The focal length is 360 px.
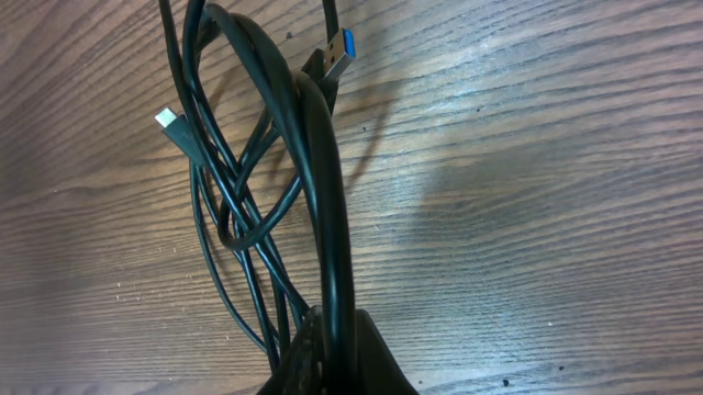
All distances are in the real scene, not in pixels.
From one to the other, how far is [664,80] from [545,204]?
0.07 m

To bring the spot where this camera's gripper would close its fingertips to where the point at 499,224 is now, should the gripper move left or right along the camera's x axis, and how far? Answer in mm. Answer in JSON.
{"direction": "right", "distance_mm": 75}

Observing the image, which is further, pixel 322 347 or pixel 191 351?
pixel 191 351

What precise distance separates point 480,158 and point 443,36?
0.202ft

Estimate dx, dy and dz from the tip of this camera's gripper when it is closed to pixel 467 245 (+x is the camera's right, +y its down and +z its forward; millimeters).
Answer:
(61, -10, 88)

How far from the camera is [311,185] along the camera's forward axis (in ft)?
0.23

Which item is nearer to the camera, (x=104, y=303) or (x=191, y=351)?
(x=191, y=351)

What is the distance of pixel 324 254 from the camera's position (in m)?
0.07

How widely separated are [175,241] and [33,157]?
5.66 inches

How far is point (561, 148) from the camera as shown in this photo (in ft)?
0.53

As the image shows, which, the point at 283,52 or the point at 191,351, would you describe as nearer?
the point at 283,52

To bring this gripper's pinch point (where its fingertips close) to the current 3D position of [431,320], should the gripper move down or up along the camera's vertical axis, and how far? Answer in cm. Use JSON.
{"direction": "down", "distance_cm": 3.4}

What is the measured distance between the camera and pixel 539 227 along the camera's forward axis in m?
0.17

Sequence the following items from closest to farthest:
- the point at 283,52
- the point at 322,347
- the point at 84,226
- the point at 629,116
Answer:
1. the point at 322,347
2. the point at 629,116
3. the point at 283,52
4. the point at 84,226

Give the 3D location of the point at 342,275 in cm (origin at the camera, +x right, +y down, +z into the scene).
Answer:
(-0.1, 1.5, 6.8)

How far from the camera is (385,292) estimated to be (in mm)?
200

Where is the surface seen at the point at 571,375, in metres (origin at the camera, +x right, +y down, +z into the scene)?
(0.112, 0.090, 0.176)

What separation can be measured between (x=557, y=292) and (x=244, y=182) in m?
0.16

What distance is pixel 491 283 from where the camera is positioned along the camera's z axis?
182 mm

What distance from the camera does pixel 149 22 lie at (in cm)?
22.2

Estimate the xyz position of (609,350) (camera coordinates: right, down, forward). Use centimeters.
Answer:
(12.5, 7.4, 16.9)

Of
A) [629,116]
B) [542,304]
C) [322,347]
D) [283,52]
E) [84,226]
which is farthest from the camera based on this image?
[84,226]

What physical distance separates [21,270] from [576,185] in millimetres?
412

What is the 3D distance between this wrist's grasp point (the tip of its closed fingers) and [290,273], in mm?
129

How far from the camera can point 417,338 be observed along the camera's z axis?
199 millimetres

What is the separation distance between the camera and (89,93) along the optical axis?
24.7 centimetres

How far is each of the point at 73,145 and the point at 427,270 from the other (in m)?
0.27
